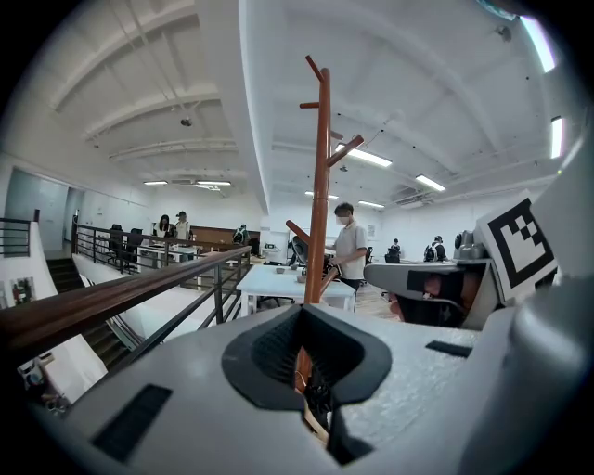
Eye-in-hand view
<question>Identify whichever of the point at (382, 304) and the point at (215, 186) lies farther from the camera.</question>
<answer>The point at (215, 186)</answer>
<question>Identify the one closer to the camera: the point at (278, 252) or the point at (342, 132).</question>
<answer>The point at (342, 132)</answer>
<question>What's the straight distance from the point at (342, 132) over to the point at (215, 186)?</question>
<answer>About 4.58 metres</answer>
